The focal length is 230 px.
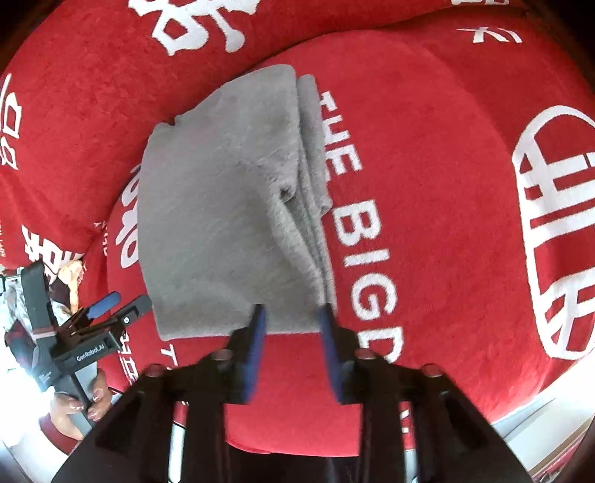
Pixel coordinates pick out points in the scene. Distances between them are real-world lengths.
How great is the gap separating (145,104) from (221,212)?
0.21 meters

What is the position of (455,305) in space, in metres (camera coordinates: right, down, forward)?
(0.113, 0.037, 0.129)

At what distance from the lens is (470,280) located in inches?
4.91

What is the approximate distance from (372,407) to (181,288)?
7.89 inches

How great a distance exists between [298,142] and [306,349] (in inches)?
6.41

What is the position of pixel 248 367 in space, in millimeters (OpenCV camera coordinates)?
(-17, 41, 74)

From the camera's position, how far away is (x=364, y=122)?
0.523 ft

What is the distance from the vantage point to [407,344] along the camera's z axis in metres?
0.14

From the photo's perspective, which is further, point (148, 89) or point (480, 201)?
point (148, 89)

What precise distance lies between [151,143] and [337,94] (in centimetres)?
25.6

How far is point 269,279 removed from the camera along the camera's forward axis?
0.16 meters

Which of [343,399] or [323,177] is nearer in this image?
[343,399]

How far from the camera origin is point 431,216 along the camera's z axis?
0.453 ft

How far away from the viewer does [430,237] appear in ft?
0.46

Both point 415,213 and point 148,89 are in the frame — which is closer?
point 415,213

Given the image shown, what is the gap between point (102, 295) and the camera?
0.43m

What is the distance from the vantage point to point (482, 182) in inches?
4.71
